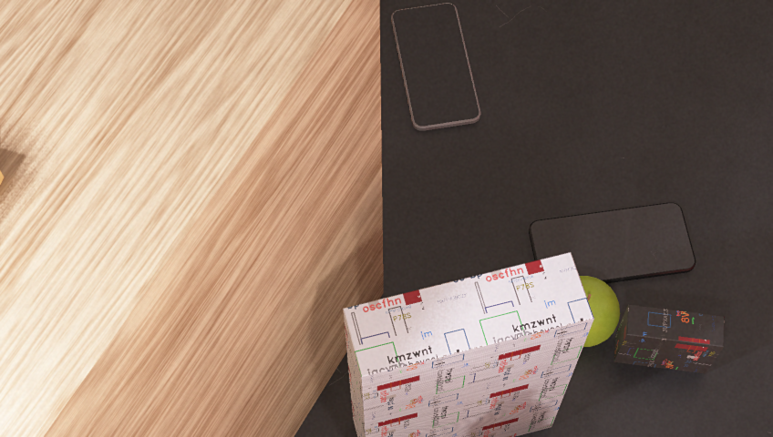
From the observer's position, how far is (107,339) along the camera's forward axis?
0.70 metres

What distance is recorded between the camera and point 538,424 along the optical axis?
1.22 metres

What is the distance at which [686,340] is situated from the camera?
3.926 feet

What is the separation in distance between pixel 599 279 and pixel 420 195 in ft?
0.69

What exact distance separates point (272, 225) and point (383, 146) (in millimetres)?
520

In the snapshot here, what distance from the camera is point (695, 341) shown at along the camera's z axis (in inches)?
47.08

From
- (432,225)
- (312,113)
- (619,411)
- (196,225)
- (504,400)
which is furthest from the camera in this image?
(432,225)

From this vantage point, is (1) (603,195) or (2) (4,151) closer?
(2) (4,151)

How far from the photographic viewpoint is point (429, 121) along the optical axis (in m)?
1.38

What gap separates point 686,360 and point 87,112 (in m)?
0.69

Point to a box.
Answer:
[669,339]

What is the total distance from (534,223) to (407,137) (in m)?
0.17

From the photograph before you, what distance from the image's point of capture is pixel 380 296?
1.30 metres

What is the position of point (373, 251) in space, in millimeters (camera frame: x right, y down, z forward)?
(-12, 30, 1174)

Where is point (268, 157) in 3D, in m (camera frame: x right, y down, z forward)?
(-0.072, -0.037, 0.794)

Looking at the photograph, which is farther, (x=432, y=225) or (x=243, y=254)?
(x=432, y=225)

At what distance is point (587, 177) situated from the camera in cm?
135.6

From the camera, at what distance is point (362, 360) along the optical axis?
965 millimetres
